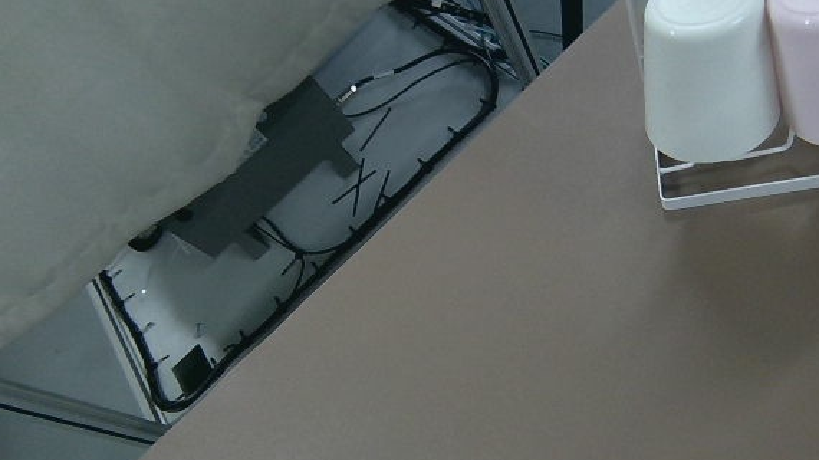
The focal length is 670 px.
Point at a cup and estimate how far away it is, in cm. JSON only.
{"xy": [710, 76], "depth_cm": 35.5}
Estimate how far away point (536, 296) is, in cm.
50.1
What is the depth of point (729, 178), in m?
0.476
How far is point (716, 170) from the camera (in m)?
0.483
